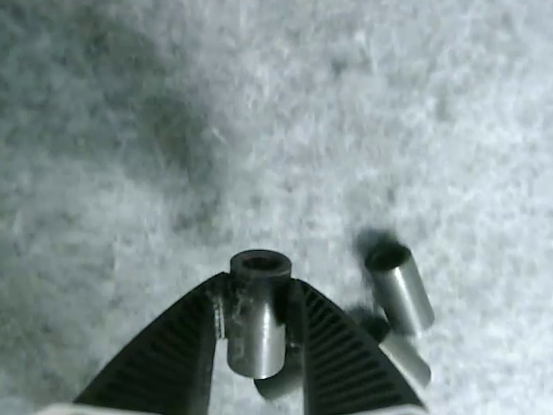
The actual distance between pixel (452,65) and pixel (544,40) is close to 2.7 centimetres.
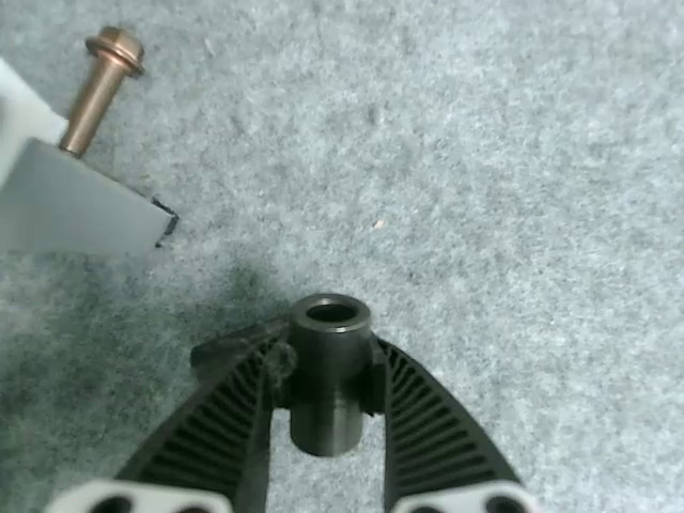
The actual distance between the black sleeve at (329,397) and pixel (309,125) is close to 10.3 centimetres.
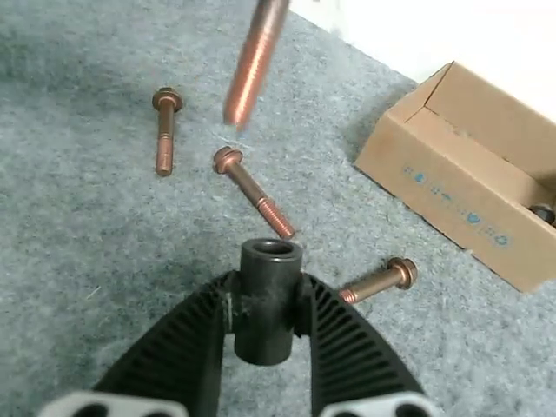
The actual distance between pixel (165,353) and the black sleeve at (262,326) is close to 3.6 centimetres.
